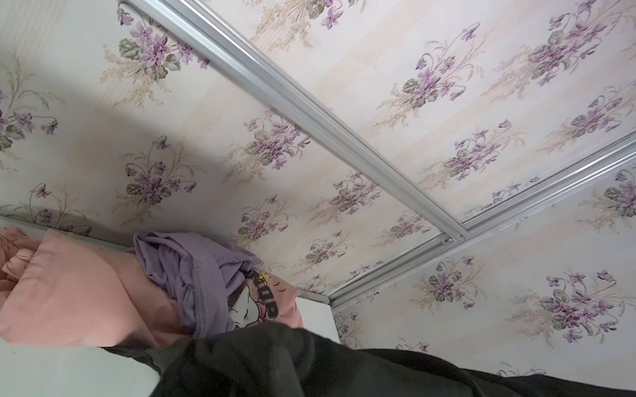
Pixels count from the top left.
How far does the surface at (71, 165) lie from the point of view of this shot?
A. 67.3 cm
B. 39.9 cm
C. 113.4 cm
B
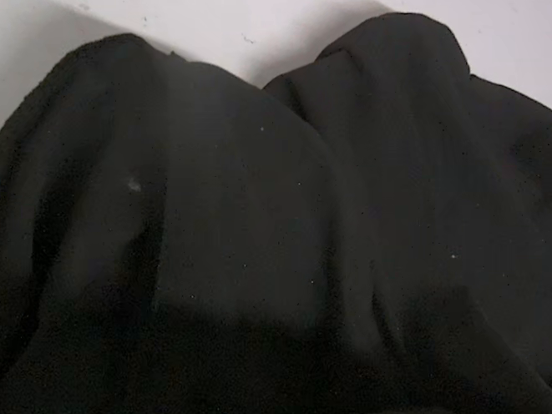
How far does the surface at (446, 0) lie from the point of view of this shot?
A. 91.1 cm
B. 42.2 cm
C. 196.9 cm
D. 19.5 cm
B
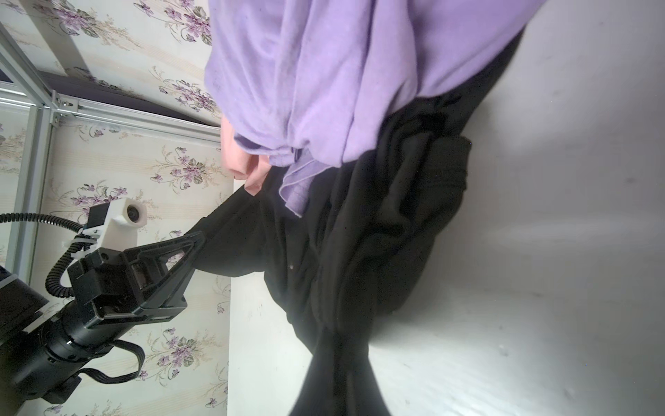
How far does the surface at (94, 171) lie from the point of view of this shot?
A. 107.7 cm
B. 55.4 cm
B
